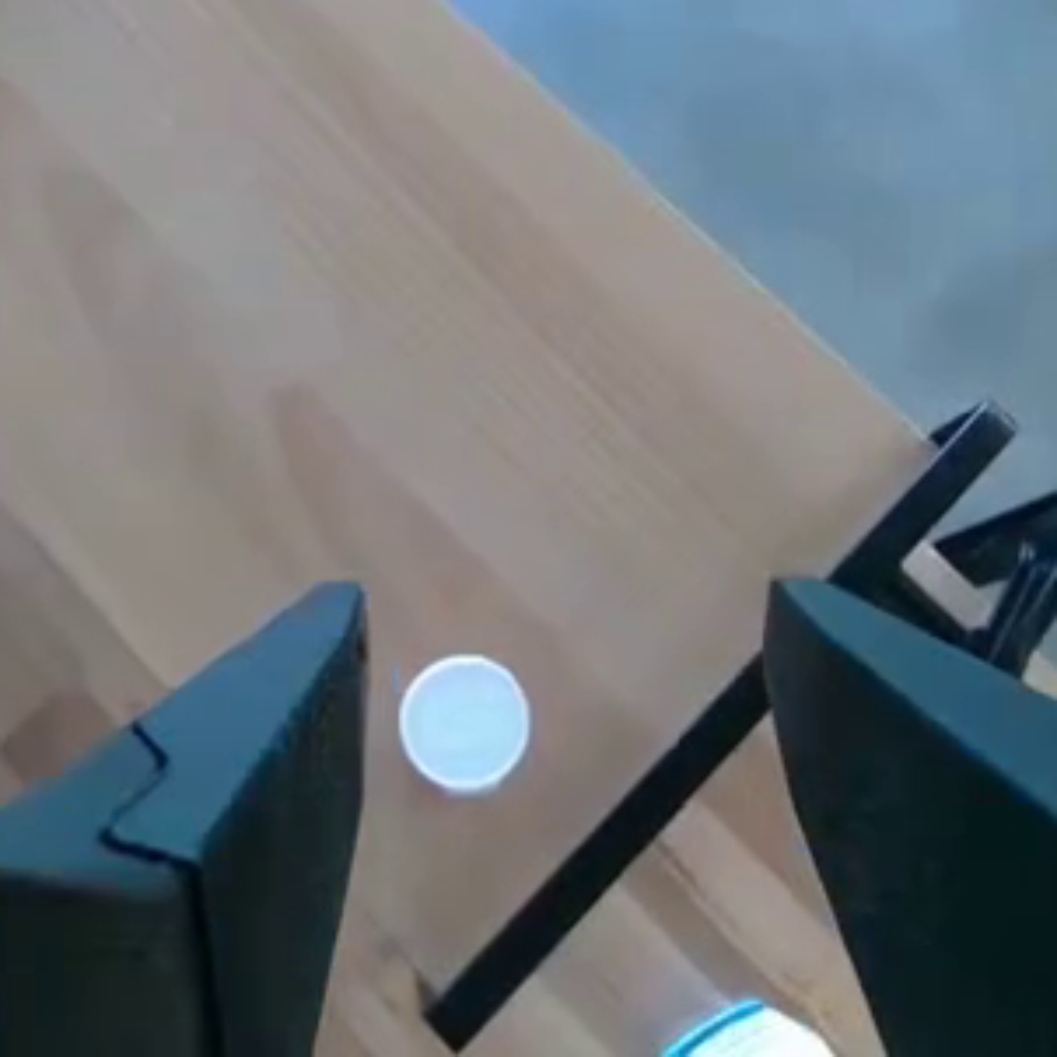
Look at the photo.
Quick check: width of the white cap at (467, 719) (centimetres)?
That'd be about 2.5 centimetres.
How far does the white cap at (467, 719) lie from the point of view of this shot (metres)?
0.229 metres.
